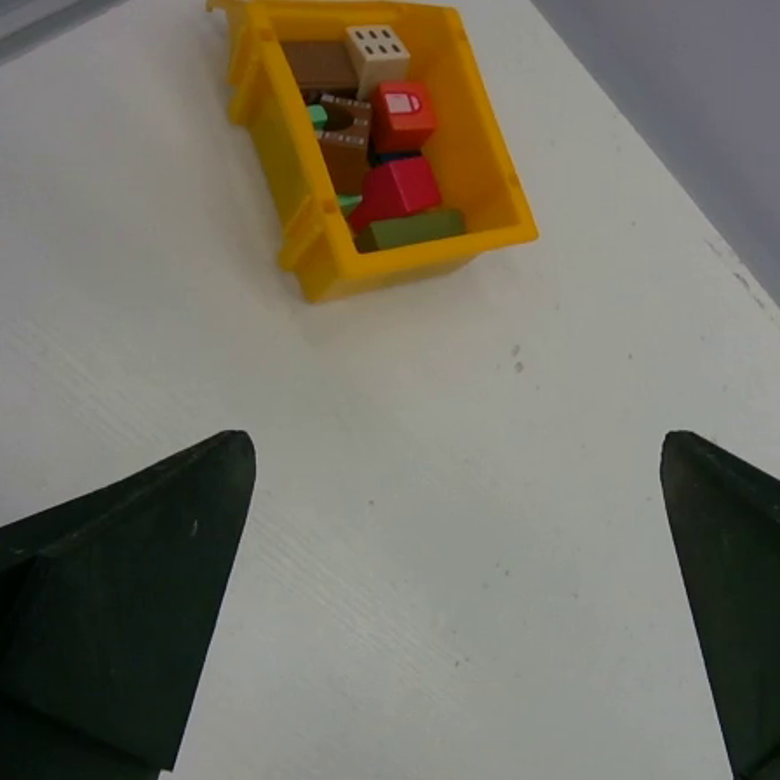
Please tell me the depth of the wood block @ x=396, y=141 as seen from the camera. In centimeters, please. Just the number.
38.9
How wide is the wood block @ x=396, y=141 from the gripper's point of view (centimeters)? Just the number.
3.7
